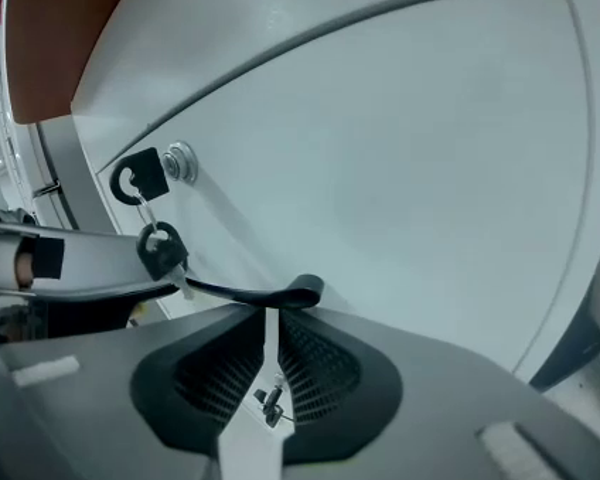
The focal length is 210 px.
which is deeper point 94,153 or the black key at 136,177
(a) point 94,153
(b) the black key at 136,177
a
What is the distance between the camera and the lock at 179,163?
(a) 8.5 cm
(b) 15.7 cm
a
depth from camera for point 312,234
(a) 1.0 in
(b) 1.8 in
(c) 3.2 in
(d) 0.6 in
c
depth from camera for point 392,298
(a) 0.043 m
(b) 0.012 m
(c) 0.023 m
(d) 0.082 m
d
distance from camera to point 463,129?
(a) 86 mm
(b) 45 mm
b
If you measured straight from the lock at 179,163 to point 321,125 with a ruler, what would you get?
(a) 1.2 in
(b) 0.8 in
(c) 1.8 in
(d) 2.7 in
d
